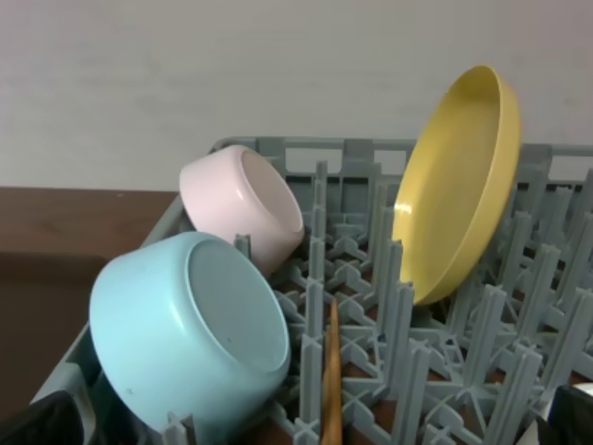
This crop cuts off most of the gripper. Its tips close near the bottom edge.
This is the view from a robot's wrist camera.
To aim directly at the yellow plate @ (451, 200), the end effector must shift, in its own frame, down.
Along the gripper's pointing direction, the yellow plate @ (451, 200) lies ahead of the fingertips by 11.2 inches.
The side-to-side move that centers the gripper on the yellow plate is 4.5 inches right.
